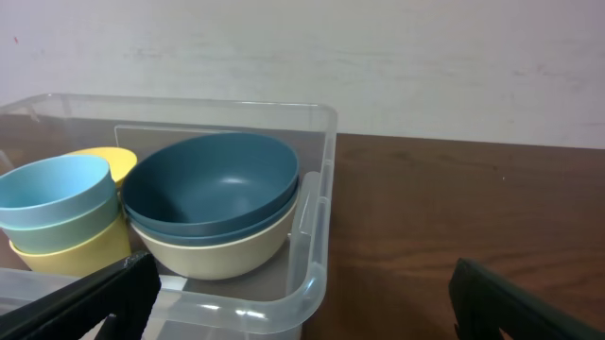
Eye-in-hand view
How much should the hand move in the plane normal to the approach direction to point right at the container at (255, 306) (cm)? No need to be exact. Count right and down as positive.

(-2, 3)

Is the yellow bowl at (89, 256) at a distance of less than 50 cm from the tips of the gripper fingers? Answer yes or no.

yes

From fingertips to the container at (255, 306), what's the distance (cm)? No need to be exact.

4

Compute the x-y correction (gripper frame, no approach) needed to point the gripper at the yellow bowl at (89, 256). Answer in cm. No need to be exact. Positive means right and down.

(-16, 8)

